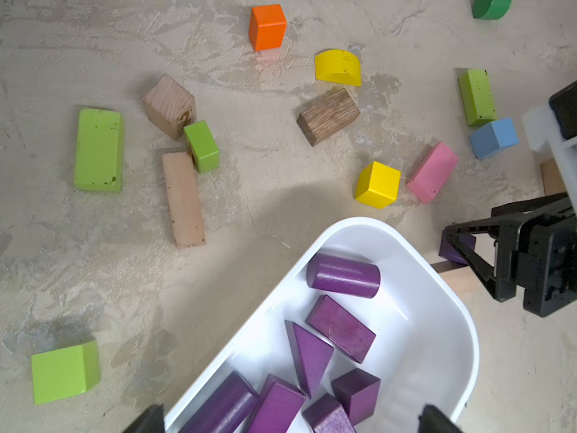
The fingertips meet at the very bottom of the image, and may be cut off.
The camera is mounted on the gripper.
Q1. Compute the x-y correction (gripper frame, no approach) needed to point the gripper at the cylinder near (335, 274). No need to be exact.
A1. Move the gripper 4 cm to the right and 4 cm down.

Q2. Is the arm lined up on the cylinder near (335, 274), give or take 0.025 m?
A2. Nope

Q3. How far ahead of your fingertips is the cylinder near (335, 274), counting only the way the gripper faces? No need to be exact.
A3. About 15 cm along the axis.

